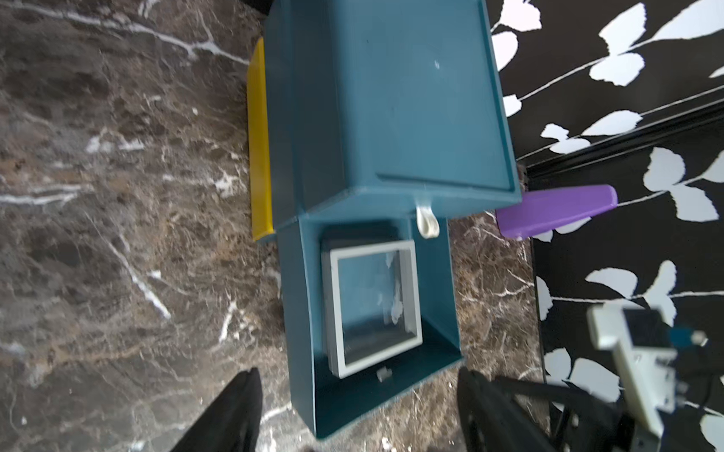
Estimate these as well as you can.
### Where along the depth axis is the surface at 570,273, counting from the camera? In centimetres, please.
70.8 cm.

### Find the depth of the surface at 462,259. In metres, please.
0.552 m.

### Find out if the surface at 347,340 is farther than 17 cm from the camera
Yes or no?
Yes.

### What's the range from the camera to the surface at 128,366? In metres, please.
0.261 m.

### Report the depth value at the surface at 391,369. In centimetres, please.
30.7 cm.

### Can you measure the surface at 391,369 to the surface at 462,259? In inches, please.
12.1 in.

